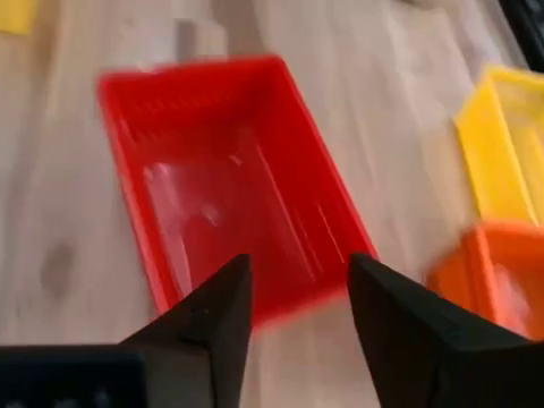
Which is the closer of the two, the spot at pixel [179, 68] or the spot at pixel [363, 149]? Tell me briefly.
Looks like the spot at pixel [179, 68].
depth from camera for the spot at pixel [273, 45]
Tell me briefly.
The depth is 333 mm.
How far would I have to move to get from the spot at pixel [273, 45] to the spot at pixel [329, 312] in a straight line? Tell me briefly.
Best guess: 234 mm.
Am I right that the spot at pixel [75, 221] is closer to the camera than the spot at pixel [152, 258], or not? (Y/N)
N.
Could you estimate how far the spot at pixel [329, 312] is from the camera? Tell me briefly.
Looks like 247 mm.
